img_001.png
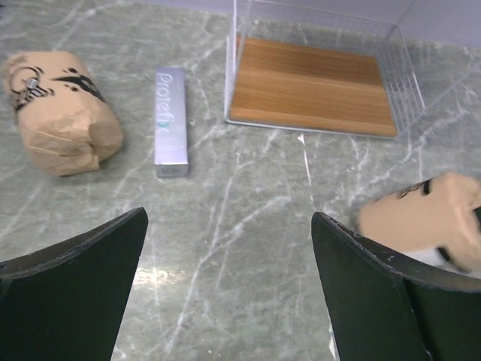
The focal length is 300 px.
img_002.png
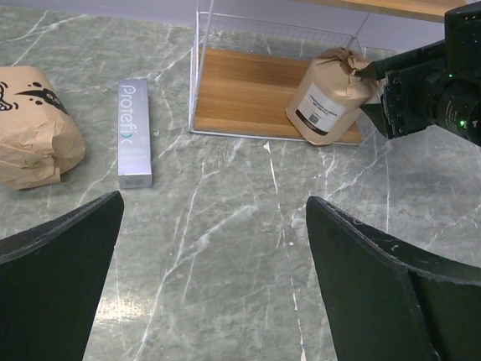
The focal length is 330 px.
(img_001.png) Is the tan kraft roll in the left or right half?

left

